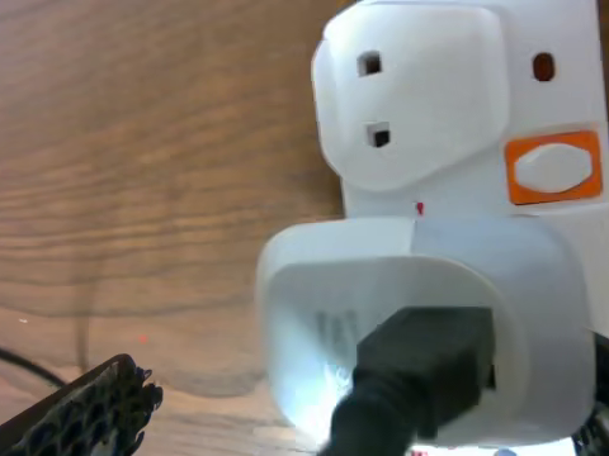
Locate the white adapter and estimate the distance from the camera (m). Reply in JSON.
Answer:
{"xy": [419, 278], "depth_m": 0.073}

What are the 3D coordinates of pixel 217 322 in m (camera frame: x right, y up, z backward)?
(-0.035, -0.039, -0.172)

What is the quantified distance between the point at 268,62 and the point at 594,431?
14.0 centimetres

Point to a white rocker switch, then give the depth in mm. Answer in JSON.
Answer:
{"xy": [552, 167], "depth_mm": 91}

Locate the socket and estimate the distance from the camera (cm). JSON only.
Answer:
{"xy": [571, 107], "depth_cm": 8.9}

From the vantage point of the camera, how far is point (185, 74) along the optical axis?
165 millimetres

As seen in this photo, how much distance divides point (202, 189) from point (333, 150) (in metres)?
0.077

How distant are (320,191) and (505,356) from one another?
0.089 m

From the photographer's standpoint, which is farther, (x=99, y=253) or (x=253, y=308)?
(x=99, y=253)

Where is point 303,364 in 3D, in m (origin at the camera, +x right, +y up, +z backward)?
(0.000, -0.029, -0.088)

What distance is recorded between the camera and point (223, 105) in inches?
6.26

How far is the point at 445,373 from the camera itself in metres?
0.046

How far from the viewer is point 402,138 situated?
3.96 inches

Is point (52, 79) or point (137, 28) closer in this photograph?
point (137, 28)

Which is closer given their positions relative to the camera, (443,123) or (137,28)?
(443,123)

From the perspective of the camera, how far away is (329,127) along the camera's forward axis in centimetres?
10.8

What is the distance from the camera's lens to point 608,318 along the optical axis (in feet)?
0.301

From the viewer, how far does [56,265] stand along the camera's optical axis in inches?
8.45

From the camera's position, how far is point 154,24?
17.0 cm

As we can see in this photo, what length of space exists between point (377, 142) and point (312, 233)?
34 mm
